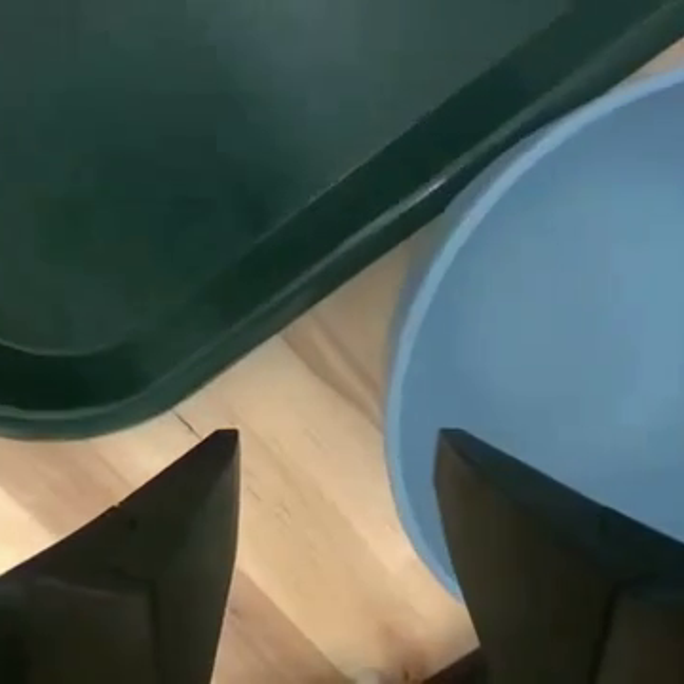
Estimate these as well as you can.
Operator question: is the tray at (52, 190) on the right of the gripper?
No.
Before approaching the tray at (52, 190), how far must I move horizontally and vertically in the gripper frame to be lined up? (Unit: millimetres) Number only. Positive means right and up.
[-79, 35]
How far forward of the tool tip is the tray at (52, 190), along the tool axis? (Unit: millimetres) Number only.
92
